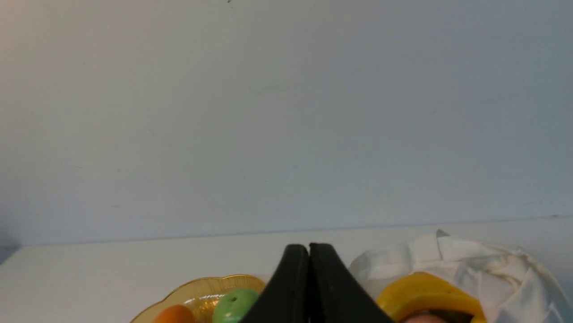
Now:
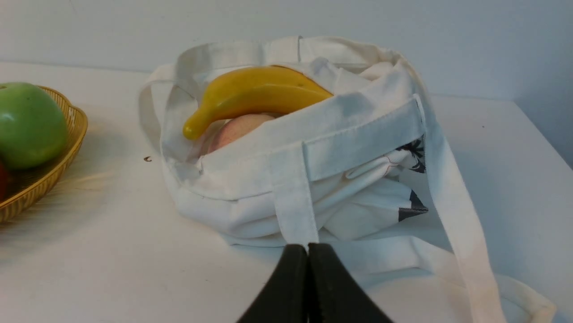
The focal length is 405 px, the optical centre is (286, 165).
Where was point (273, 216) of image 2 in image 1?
out of view
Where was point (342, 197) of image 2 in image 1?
out of view
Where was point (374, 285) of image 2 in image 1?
out of view
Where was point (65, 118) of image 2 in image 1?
hidden
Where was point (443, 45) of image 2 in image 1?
out of view
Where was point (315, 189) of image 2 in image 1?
out of view
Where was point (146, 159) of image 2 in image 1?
out of view
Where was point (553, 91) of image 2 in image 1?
out of view
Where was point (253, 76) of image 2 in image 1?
[409, 292]
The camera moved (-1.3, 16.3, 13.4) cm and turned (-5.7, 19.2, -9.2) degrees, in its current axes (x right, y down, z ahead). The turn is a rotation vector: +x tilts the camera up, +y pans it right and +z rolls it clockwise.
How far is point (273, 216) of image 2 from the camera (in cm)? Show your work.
Same point in image 1: out of view, so can't triangulate
Depth ≈ 27.8 cm
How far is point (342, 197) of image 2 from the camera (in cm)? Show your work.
Same point in image 1: out of view, so can't triangulate
Depth ≈ 27.4 cm
